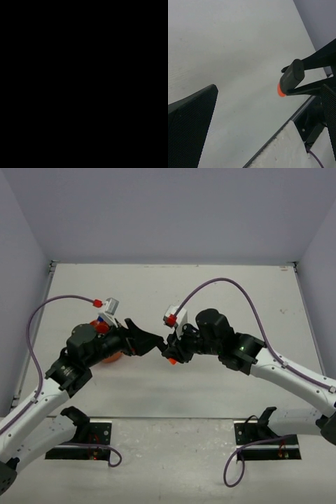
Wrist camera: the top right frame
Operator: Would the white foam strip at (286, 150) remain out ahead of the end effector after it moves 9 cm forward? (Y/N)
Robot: N
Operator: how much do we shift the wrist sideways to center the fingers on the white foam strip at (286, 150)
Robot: Maybe 3.8 cm to the right.
